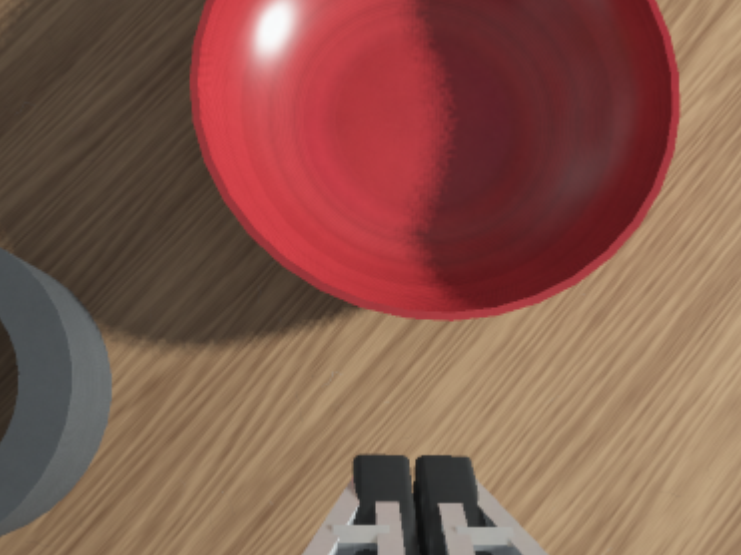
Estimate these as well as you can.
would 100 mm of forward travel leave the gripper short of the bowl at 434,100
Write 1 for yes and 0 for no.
1
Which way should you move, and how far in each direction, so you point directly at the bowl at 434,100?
Right 27 mm, then up 8 mm
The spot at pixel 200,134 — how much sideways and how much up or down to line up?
Left 62 mm, then up 6 mm
